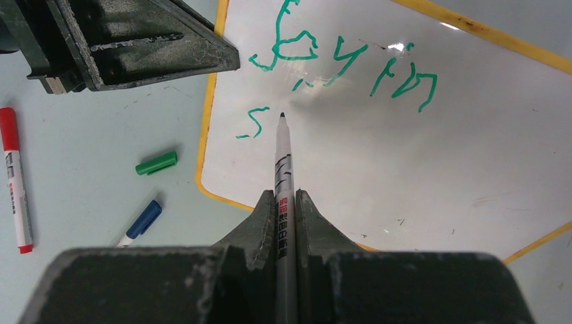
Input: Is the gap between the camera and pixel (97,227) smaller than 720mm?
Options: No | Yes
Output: Yes
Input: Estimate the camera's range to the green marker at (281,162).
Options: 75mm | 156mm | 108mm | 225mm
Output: 156mm
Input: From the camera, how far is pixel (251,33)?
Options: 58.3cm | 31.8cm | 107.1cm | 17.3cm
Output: 17.3cm
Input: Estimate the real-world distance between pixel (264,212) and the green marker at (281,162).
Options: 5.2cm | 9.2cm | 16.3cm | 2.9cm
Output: 5.2cm
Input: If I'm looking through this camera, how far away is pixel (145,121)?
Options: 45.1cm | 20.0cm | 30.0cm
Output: 30.0cm
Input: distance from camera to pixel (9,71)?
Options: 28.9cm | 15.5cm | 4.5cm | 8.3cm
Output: 28.9cm
